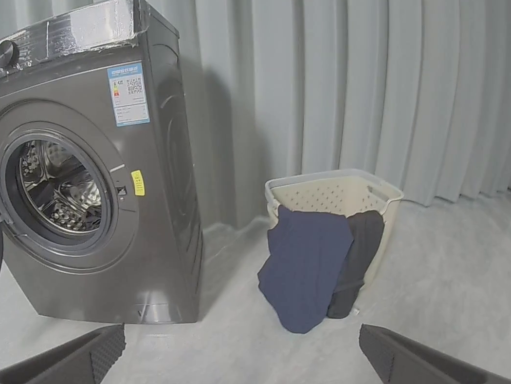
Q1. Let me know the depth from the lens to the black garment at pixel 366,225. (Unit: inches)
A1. 24.1 in

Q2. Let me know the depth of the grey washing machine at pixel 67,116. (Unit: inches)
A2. 17.3 in

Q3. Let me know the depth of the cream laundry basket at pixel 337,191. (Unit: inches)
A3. 34.4 in

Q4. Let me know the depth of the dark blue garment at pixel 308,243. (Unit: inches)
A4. 22.8 in

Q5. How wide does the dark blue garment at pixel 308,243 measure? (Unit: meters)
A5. 0.191 m

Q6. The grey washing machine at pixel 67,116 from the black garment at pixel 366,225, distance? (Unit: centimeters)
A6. 73.9 cm

